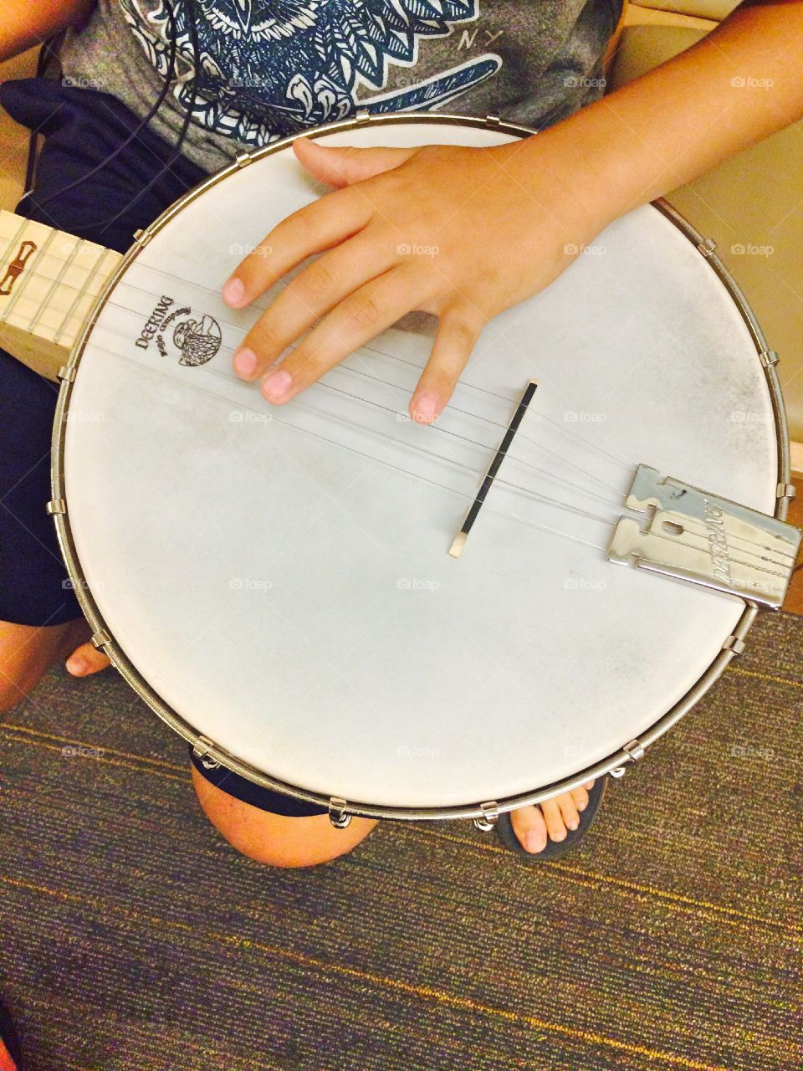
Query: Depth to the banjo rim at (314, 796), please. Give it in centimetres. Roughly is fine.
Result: ~32 cm
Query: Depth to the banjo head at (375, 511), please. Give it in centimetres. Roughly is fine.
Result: ~35 cm
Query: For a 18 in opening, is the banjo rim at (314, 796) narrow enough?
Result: yes
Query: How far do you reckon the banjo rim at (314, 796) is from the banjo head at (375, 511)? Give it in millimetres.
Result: ~113 mm
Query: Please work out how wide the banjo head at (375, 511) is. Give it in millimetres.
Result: ~281 mm
